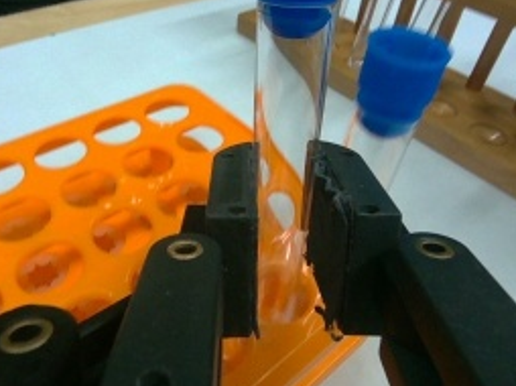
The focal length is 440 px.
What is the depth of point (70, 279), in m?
0.122
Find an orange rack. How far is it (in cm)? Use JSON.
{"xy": [27, 224], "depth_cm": 13.6}
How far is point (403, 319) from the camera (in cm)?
6.9
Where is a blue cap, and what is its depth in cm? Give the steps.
Position in the image: (407, 57)
Edge pixels: (360, 72), (432, 94)
Span in the image = sqrt((432 - 360)**2 + (94 - 72)**2) = 75 px
Actual span ~ 1.4 cm
Depth = focal length * actual span / span in the image = 440 * 1.4 / 75 = 8.2 cm
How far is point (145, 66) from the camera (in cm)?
29.8
